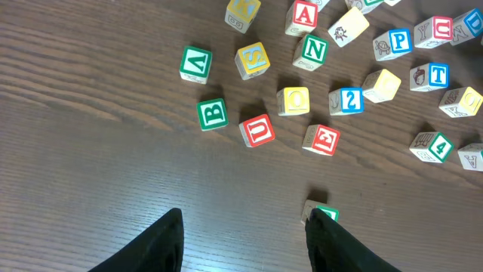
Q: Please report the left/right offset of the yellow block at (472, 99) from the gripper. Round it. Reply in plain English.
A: The horizontal offset in the image from the tool tip to the yellow block at (472, 99) is 0.30 metres to the right.
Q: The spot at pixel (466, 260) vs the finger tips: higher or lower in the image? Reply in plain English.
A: In the image, the spot at pixel (466, 260) appears lower than the finger tips.
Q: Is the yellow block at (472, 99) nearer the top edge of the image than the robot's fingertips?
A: Yes.
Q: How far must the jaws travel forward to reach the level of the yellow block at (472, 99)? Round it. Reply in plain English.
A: The remaining forward travel before the fingers are even with the yellow block at (472, 99) is 0.24 metres.
